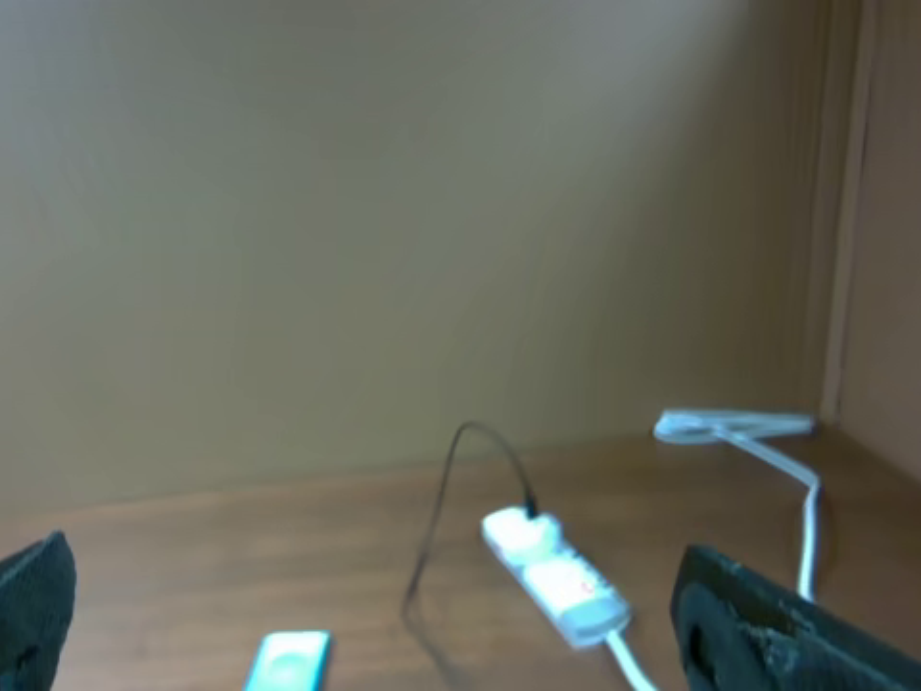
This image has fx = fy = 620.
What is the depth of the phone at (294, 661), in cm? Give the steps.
Real span ≈ 7.4 cm
Opposite edges: (256, 661), (327, 661)
Span in pixels = 327 - 256 = 71 px
Depth = focal length · real span / span in pixels = 620 · 7.4 / 71 = 64.6 cm
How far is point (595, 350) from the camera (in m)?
0.91
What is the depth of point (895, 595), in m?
0.58
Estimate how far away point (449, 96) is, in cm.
79.6
